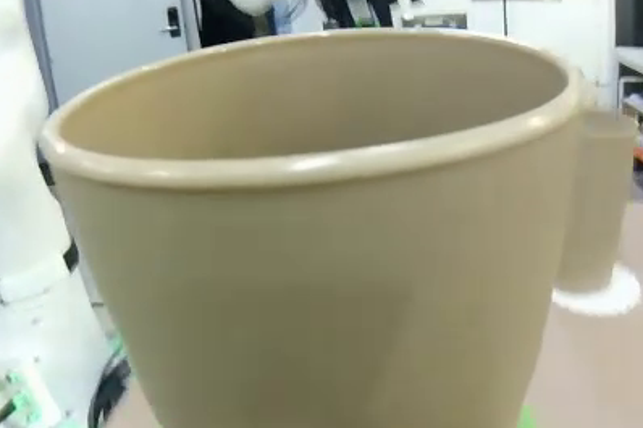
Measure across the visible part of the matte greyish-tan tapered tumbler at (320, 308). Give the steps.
Real size ~ 6.2 cm
Endpoints: (105, 301), (544, 316)
Size in the image = sqrt((544 - 105)**2 + (316 - 301)**2) = 439 px
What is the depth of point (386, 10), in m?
0.64
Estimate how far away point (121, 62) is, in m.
3.66
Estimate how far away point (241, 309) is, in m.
0.06
